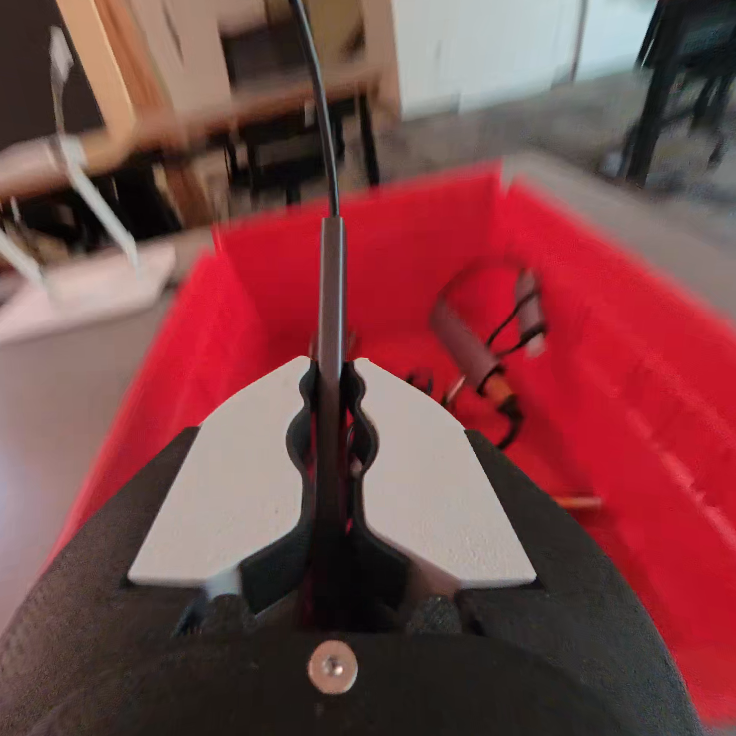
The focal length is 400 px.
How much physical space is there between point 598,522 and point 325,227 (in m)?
0.183

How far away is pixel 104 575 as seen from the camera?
5.9 cm

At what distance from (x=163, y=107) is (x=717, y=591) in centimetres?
289.3

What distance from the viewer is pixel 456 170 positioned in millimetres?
2870

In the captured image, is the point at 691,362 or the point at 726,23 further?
the point at 726,23

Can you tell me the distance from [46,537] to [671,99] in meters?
3.788

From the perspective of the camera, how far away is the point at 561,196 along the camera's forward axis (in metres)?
0.500

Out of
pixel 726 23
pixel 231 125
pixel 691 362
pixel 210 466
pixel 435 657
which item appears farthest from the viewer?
pixel 726 23

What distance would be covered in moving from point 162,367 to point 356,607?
0.139m

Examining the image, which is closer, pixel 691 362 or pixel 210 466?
pixel 210 466

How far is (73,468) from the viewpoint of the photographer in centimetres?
27.4

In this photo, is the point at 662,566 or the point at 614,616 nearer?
the point at 614,616

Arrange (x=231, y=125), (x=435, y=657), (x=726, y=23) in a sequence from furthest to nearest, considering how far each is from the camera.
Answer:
1. (x=726, y=23)
2. (x=231, y=125)
3. (x=435, y=657)

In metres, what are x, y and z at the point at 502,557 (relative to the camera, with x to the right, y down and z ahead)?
(0.022, 0.032, 0.068)

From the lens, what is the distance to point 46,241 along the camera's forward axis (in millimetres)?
2044

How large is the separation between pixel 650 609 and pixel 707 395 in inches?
3.56

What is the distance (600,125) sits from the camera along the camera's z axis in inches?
118.35

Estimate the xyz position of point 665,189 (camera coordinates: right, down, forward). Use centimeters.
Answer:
(137.6, -82.7, 209.1)

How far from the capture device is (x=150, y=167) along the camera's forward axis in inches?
60.55

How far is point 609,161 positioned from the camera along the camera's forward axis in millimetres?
2449

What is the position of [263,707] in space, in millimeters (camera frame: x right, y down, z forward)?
(-12, 39, 43)

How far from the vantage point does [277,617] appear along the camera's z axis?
0.155 m

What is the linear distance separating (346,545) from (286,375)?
50 millimetres
